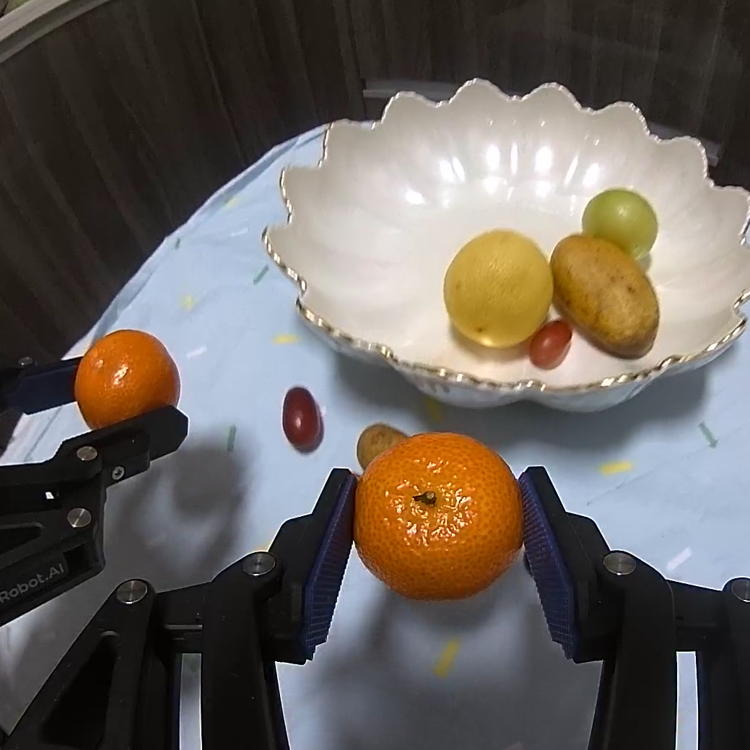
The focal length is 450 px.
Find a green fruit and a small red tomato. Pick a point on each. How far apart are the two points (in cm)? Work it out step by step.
Green fruit: pixel (616, 215), depth: about 23.4 cm
Small red tomato: pixel (552, 338), depth: about 21.9 cm
Difference across the image: about 8.7 cm
Depth difference = 23.4 - 21.9 = 1.5 cm
Total distance = sqrt(difference across the image^2 + depth difference^2) = sqrt(8.7^2 + 1.5^2) = 8.8 cm
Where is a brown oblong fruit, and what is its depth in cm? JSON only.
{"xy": [604, 290], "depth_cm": 21.2}
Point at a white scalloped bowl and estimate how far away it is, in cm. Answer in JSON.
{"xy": [400, 189], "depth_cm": 30.5}
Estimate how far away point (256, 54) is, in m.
0.657
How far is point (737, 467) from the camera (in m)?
0.186
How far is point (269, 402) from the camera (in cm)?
23.0
